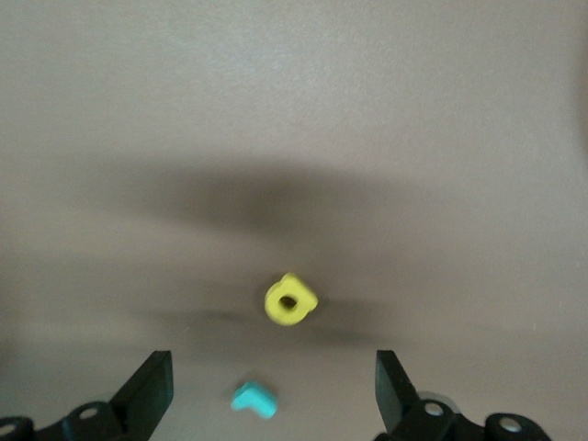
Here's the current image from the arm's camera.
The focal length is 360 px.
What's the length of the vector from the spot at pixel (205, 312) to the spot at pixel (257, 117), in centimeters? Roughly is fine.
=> About 11 centimeters.
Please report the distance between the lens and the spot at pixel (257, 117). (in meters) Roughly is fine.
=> I'd say 0.18 meters.
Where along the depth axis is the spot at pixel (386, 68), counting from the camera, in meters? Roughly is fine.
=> 0.18 meters or so.
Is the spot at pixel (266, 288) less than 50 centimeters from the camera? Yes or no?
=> Yes
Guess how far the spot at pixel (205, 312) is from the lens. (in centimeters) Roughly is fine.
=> The spot at pixel (205, 312) sits about 20 centimeters away.
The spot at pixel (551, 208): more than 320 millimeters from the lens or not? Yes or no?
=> No
